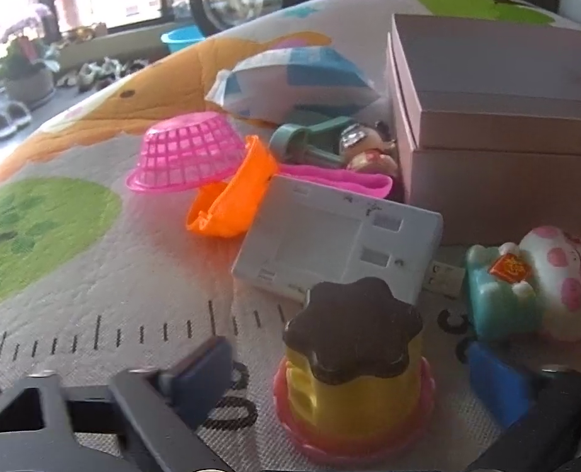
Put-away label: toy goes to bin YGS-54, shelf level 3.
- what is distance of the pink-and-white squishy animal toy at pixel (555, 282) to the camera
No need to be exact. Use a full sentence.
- Seen from the camera, the pink-and-white squishy animal toy at pixel (555, 282) lies at a depth of 15 cm.
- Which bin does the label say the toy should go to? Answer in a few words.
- Bin YGS-54
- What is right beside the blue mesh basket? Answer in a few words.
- The mesh basket is pink; an orange toy is beside it.
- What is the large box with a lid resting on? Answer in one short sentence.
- The box is resting on a patterned mat.
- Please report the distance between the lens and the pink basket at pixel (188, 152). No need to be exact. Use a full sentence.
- The depth at the pink basket at pixel (188, 152) is 25 cm.
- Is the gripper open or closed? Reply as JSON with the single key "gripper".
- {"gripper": "open"}
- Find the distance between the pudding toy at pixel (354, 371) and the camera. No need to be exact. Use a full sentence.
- The range from the camera to the pudding toy at pixel (354, 371) is 12 cm.
